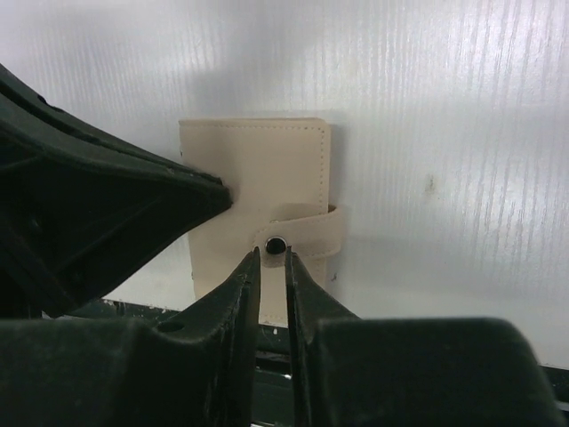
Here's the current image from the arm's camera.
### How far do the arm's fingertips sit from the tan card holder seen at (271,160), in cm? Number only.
4.8

